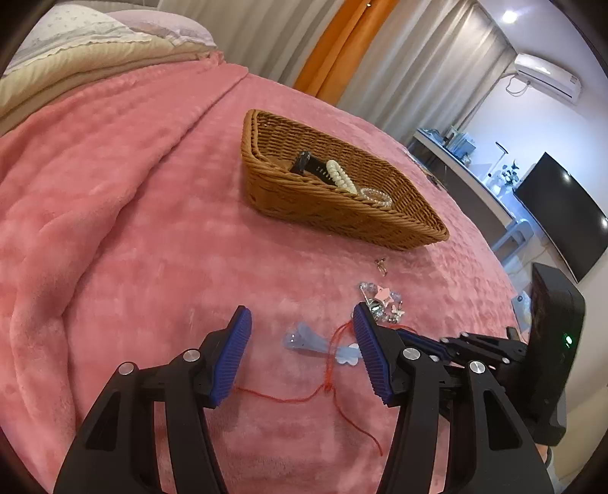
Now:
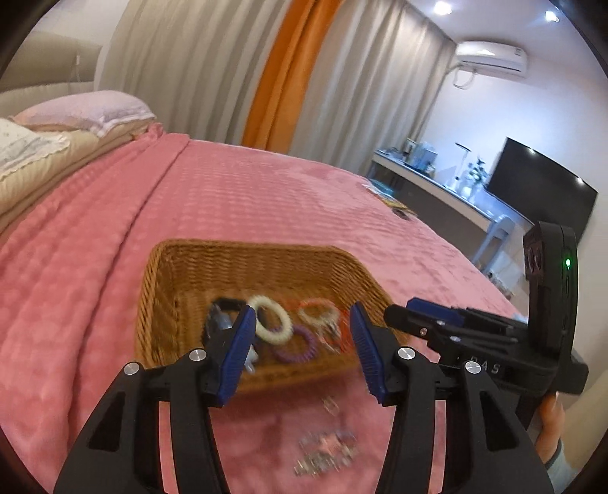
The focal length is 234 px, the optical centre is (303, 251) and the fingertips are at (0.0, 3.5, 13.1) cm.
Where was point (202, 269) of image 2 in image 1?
[283, 142]
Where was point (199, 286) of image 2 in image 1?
[276, 155]
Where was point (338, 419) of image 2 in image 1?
[388, 281]
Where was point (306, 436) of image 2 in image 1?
[365, 284]
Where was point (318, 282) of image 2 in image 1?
[375, 181]
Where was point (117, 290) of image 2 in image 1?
[198, 141]
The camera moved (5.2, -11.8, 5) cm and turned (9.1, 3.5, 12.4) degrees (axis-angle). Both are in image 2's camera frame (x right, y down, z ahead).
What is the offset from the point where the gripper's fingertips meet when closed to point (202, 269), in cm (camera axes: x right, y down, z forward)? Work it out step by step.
In image 1: (283, 142)
Lens distortion: too large to triangulate
Depth by eye: about 27.6 cm
Right of the camera: about -12.7 cm
Down from the camera: about 2.3 cm
From the fingertips = (right, down, depth) - fingertips = (-12.7, 2.3, 27.6) - (0.0, 3.5, 13.1) = (-12.7, -1.2, 14.5) cm
Between the fingers? no
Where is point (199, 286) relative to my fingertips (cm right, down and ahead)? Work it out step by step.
In image 1: (276, 155)
Lens distortion: too large to triangulate
Depth by eye: about 27.6 cm
Right of the camera: about -13.3 cm
Down from the camera: about 4.5 cm
From the fingertips = (right, down, depth) - fingertips = (-13.3, 4.5, 27.6) - (0.0, 3.5, 13.1) = (-13.3, 1.0, 14.5) cm
Between the fingers? no
